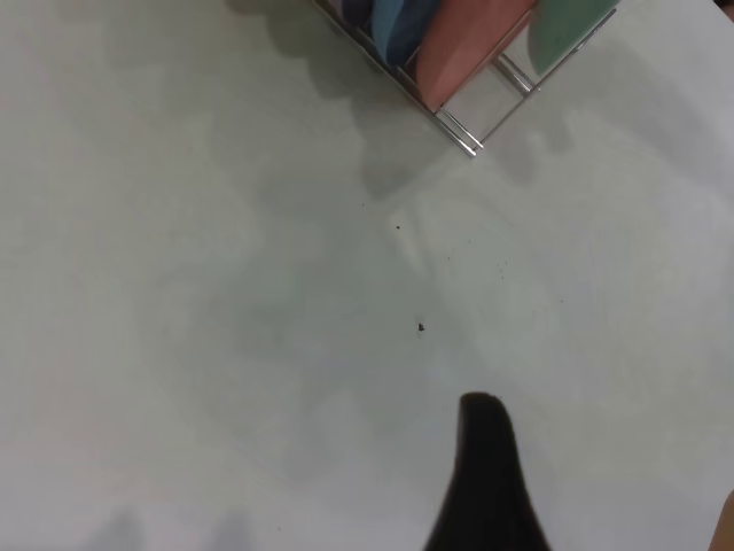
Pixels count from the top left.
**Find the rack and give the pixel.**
476,133

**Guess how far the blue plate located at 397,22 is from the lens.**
381 mm.

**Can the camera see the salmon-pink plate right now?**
Yes.

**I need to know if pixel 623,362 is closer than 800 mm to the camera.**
Yes.

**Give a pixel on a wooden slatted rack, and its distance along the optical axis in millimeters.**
I can't see the wooden slatted rack here.

